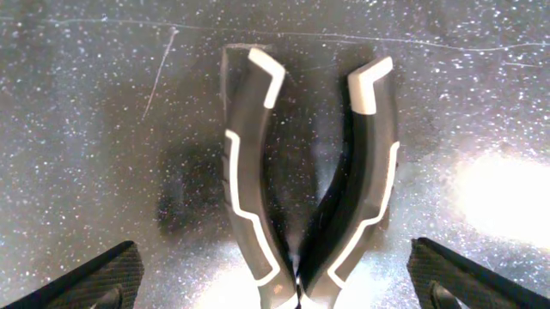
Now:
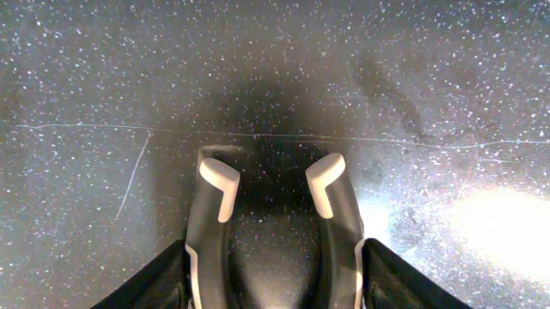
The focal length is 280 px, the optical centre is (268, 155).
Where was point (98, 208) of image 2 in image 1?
[125, 108]
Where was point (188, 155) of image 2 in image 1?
[213, 54]
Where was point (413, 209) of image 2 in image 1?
[432, 115]
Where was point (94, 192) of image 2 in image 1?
[120, 92]
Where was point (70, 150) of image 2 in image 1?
[97, 47]
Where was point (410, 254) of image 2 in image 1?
[426, 160]
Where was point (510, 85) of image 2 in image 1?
out of view
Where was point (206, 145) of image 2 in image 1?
[231, 43]
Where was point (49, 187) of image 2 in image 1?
[77, 86]
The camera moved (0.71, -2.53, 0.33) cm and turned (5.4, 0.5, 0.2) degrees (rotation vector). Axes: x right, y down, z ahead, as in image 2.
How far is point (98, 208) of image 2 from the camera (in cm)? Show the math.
Match in image 1: (125, 108)
Lens distortion: small
With the camera's turn undone = (125, 108) rotated by (-5.4, -0.5, -0.2) degrees = (123, 135)
Disparity in y = 135 - 208 = -73 px
Pixels from centre = 135 - 155 = -20 px
Depth = (focal length * move down - pixels from centre * move ahead) / disparity = (280 * (-2.53) - (-20) * 0.33) / (-73) = (-708.4 - (-6.6)) / (-73) = -701.8 / (-73) = 9.6 cm
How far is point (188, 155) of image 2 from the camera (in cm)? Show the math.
Match in image 1: (213, 54)
Lens distortion: small
With the camera's turn undone = (213, 54) rotated by (-5.4, -0.5, -0.2) degrees = (212, 83)
Disparity in y = 83 - 155 = -72 px
Pixels from centre = 83 - 155 = -72 px
Depth = (focal length * move down - pixels from centre * move ahead) / disparity = (280 * (-2.53) - (-72) * 0.33) / (-72) = (-708.4 - (-23.76)) / (-72) = -684.64 / (-72) = 9.5 cm
